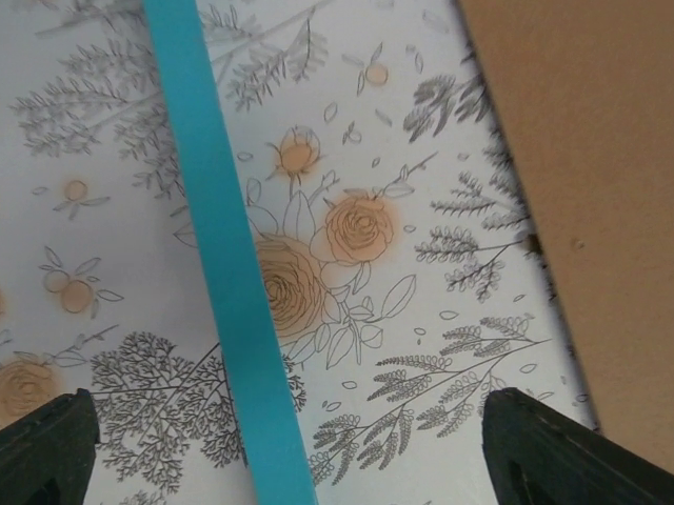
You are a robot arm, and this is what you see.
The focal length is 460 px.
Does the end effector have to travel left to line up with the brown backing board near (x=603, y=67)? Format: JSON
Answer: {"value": false}
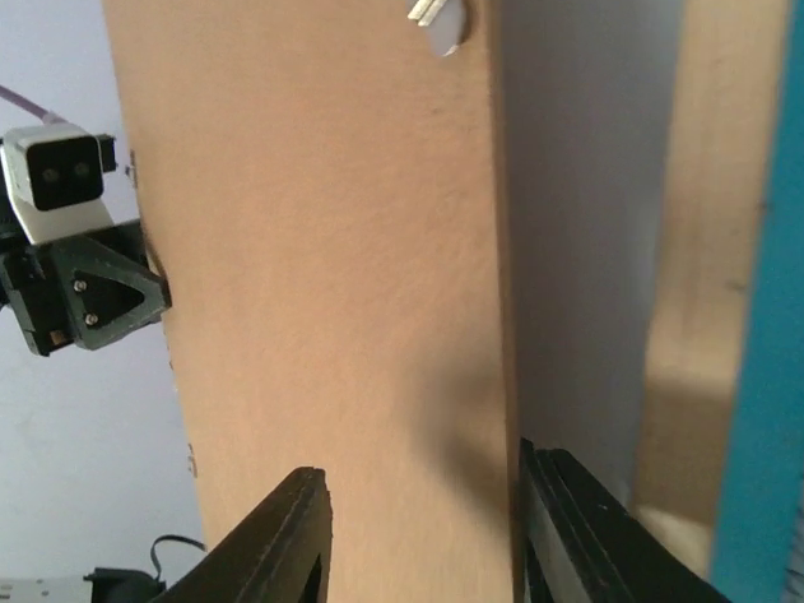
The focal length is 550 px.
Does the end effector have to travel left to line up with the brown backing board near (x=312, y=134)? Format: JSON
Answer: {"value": true}
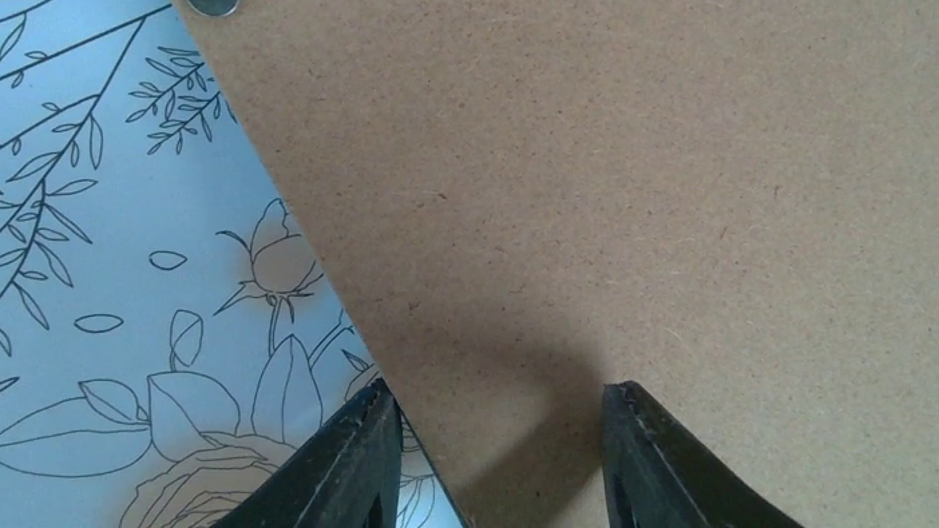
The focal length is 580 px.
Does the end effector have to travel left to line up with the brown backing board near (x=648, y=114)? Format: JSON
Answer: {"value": false}
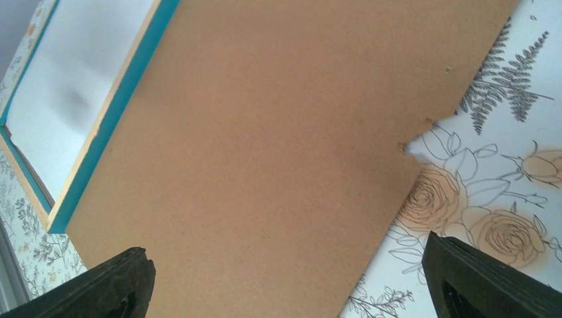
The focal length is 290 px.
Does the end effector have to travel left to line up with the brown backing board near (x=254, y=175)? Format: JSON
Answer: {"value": true}
